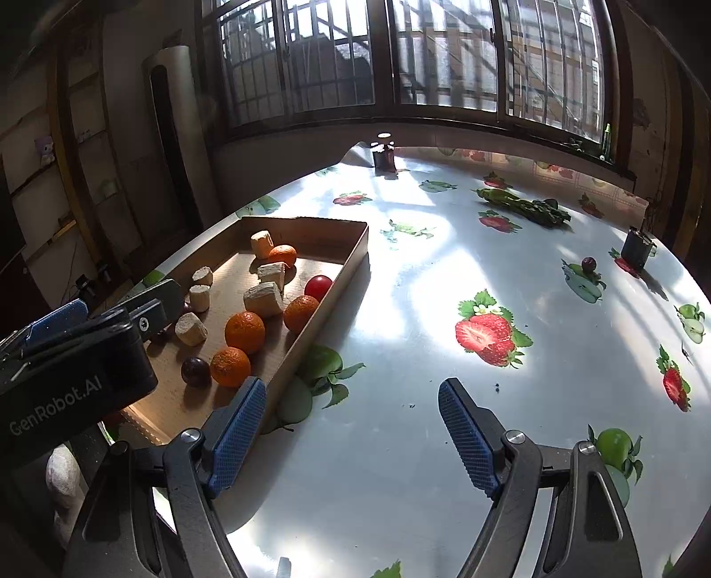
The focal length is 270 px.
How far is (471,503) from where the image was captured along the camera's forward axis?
0.387 feet

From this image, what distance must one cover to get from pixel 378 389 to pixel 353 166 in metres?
0.643

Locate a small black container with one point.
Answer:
[637,248]

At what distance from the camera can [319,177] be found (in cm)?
57.6

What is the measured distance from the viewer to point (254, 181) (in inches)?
65.26

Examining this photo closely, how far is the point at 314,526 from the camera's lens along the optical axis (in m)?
0.118

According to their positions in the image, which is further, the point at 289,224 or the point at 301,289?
the point at 289,224

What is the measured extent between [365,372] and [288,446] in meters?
0.078

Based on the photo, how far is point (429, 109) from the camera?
42.62 inches

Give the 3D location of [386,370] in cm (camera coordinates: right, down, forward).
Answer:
(2.6, 4.7, 19.9)

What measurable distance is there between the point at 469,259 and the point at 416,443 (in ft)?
0.744

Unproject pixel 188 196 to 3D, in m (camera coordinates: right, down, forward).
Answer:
(-1.104, -0.752, 1.503)

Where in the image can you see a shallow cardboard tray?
(356, 240)

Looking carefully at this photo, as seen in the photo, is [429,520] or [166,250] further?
[166,250]

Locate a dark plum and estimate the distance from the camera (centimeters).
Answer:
(194,371), 18.4 centimeters

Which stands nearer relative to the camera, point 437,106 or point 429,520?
point 429,520

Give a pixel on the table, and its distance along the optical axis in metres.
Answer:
[445,289], 0.262 metres

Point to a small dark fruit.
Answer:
[589,264]

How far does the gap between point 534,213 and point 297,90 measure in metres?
1.680

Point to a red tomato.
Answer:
(318, 287)

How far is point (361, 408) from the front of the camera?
0.580 ft

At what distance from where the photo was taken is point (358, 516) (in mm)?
121

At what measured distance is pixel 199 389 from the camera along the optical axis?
19.0 centimetres
